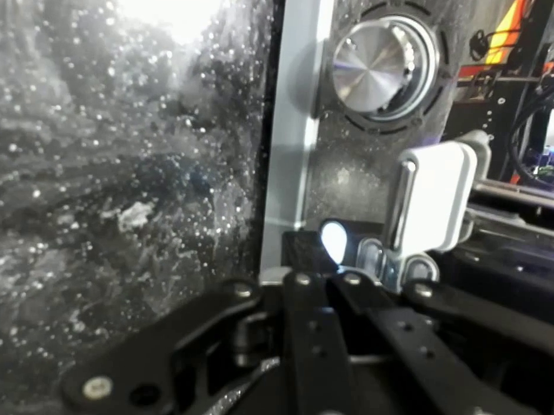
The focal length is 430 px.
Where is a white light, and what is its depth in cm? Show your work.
Position in the image: (332, 230)
Edge pixels: (327, 222), (344, 256)
Span in the image = √((344 - 327)² + (256 - 222)²) = 38 px
Actual span ≈ 1.4 cm
Depth = focal length × actual span / span in the image = 430 × 1.4 / 38 = 15.8 cm
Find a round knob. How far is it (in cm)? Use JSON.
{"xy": [374, 56], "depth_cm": 12.7}
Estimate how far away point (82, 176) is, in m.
0.141
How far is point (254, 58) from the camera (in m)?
0.168
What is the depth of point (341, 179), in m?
0.154
